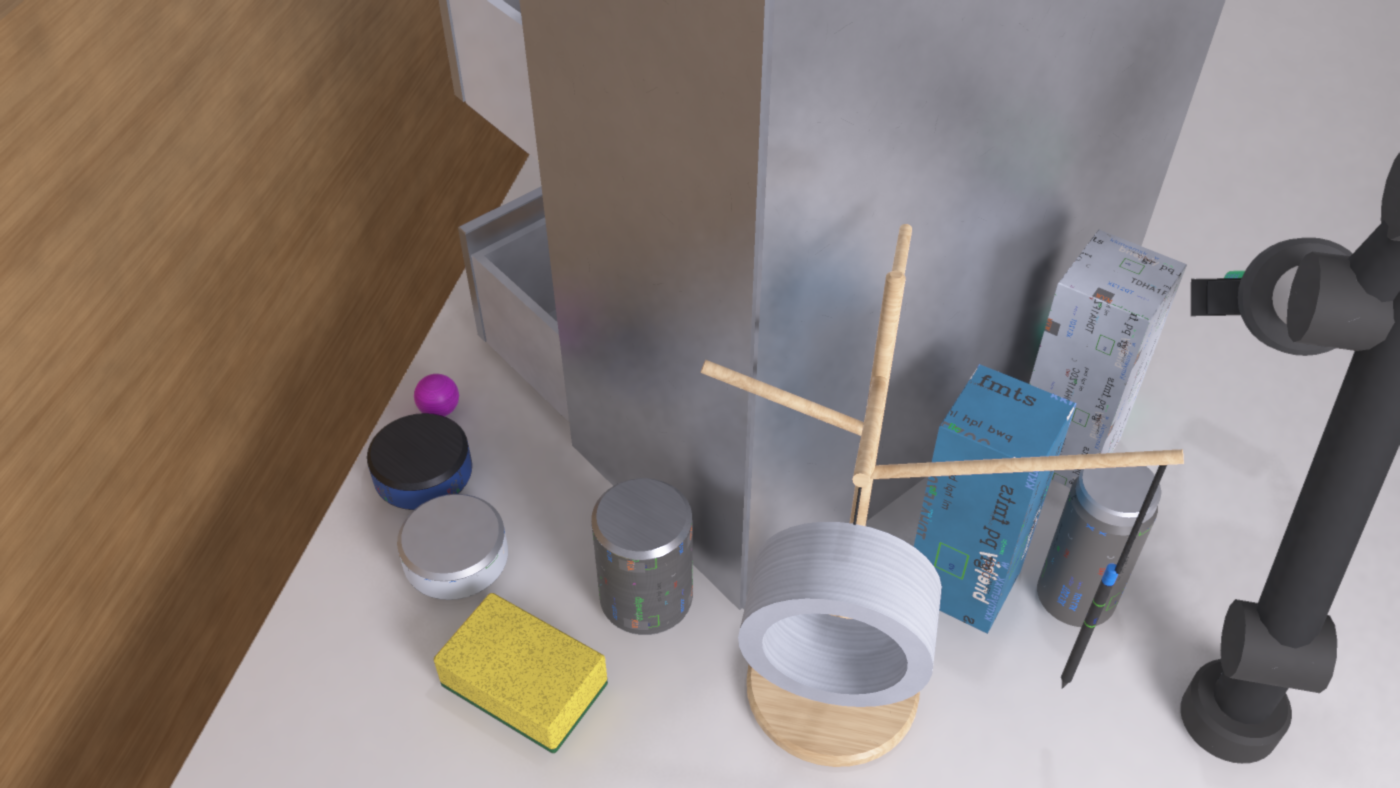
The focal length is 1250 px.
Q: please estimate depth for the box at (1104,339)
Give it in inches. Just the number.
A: 37.3
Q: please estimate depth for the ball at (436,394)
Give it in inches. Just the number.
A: 43.2
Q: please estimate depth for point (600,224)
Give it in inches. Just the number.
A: 33.4
